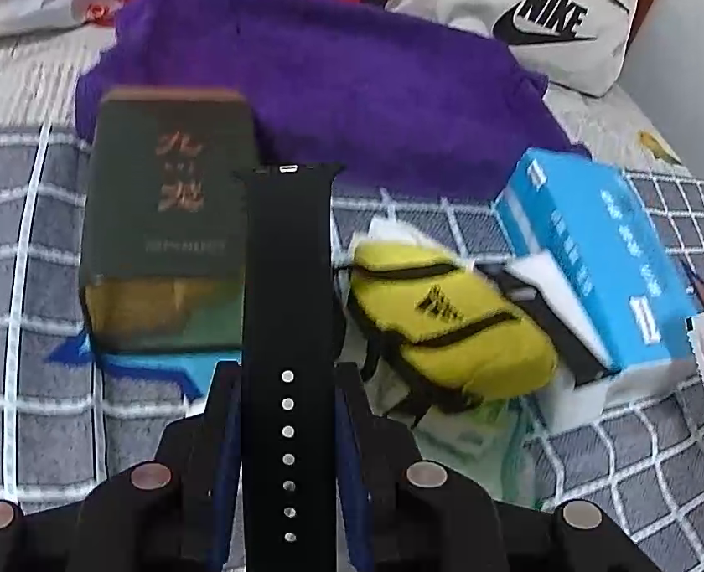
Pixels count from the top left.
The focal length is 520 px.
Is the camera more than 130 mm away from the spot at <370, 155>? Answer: Yes
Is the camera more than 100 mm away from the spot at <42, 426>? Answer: Yes
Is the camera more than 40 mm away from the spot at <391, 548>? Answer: Yes
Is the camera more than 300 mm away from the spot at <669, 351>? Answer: No
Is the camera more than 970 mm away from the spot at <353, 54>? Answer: No
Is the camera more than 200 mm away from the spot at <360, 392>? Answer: No
